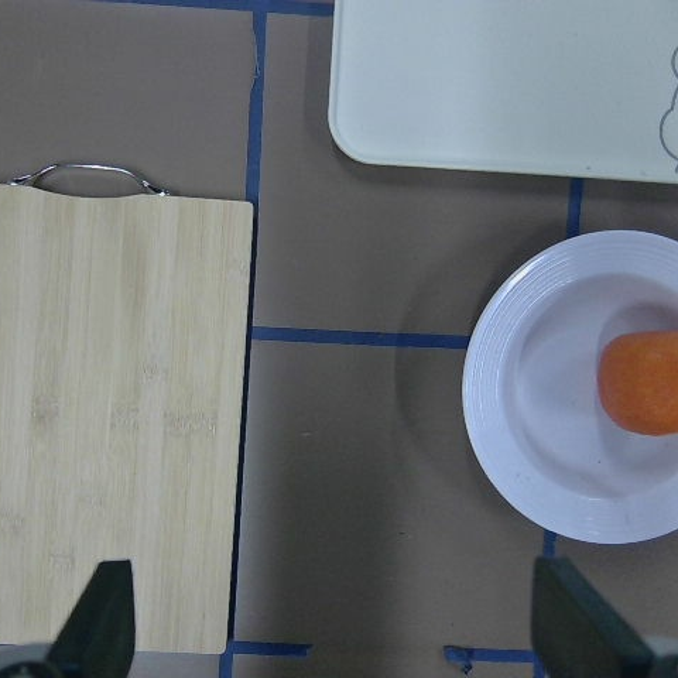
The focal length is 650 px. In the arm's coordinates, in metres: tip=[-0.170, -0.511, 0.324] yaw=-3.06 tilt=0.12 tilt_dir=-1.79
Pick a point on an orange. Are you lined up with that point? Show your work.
Orange: at (657, 375)
Going straight down, the gripper lands at: (281, 420)
Gap right in the picture ~ 0.243 m
Gap up in the picture ~ 0.031 m
Picture right, in the arm's axes = (cos(yaw), sin(yaw)) = (cos(-3.06), sin(-3.06)) = (-0.997, -0.082)
Picture up, in the arm's axes = (-sin(yaw), cos(yaw)) = (0.082, -0.997)
Move = gap right * picture right + gap up * picture up = 0.243 * (-0.997, -0.082) + 0.031 * (0.082, -0.997) = (-0.240, -0.051) m
New position = tip + move = (-0.170, -0.511) + (-0.240, -0.051) = (-0.410, -0.562) m
Distance to move = sqrt((-0.240)**2 + (-0.051)**2) = 0.245 m
Lined up (within 0.02 m)? 0.245 >= 0.02, so no
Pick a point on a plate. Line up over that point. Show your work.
Plate: at (593, 480)
Going straight down, the gripper lands at: (281, 420)
Gap right in the picture ~ 0.227 m
Gap up in the picture ~ -0.049 m
Picture right, in the arm's axes = (cos(yaw), sin(yaw)) = (cos(-3.06), sin(-3.06)) = (-0.997, -0.082)
Picture up, in the arm's axes = (-sin(yaw), cos(yaw)) = (0.082, -0.997)
Move = gap right * picture right + gap up * picture up = 0.227 * (-0.997, -0.082) + (-0.049) * (0.082, -0.997) = (-0.230, 0.030) m
New position = tip + move = (-0.170, -0.511) + (-0.230, 0.030) = (-0.400, -0.481) m
Distance to move = sqrt((-0.230)**2 + 0.030**2) = 0.232 m
Lined up before moving (within 0.02 m)? 0.232 >= 0.02, so no
